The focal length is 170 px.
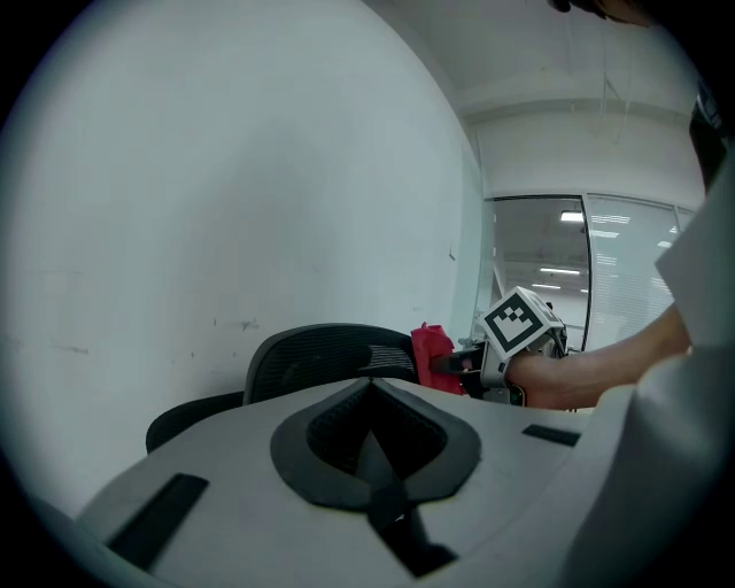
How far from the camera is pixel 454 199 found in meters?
0.77

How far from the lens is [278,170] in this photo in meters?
0.23

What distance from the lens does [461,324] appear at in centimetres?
85.4

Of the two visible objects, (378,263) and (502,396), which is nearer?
(502,396)

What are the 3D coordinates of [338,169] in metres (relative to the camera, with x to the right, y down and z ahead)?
(-0.062, -0.256, 0.310)

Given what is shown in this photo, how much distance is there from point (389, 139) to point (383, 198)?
208 millimetres

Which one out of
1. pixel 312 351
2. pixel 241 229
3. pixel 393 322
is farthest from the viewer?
pixel 393 322

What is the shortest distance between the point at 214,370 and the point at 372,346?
9.66 inches

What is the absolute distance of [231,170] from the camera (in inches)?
7.18

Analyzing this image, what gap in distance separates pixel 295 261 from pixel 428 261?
481mm

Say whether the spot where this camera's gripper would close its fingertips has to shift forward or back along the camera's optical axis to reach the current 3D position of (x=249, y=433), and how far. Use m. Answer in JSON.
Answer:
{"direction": "back", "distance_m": 0.063}

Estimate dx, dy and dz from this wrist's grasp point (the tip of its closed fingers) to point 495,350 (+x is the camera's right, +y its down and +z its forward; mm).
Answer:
(140, 14, 60)

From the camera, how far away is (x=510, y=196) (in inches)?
51.17

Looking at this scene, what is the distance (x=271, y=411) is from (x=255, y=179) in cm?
30.1

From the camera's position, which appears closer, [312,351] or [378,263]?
[312,351]

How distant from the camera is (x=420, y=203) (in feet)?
1.77

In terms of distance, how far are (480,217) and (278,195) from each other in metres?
1.42

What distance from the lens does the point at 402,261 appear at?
0.49 metres

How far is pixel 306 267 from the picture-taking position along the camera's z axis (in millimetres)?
290

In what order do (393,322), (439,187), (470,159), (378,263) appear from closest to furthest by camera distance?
(378,263) < (393,322) < (439,187) < (470,159)

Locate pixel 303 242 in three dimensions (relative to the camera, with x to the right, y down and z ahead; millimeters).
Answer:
(-112, -87, 283)

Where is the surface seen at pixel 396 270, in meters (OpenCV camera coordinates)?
(0.078, -0.063, 0.474)

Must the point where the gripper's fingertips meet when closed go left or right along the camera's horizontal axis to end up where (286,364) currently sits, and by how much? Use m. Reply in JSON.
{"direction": "left", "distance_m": 0.087}

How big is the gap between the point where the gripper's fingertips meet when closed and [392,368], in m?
0.18

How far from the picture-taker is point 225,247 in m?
0.20

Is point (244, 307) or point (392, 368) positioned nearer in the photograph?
point (244, 307)

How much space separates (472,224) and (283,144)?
115.9 cm
